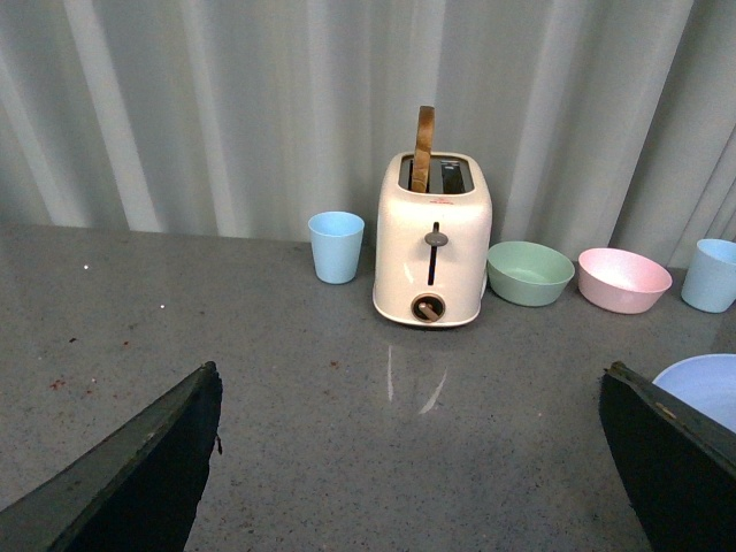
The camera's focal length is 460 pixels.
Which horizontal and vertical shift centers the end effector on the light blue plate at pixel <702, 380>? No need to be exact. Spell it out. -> Right by thirty centimetres and down by twenty-two centimetres.
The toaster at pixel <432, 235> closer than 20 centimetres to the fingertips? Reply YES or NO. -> NO.
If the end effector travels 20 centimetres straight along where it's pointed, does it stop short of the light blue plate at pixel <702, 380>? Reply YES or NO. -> YES.
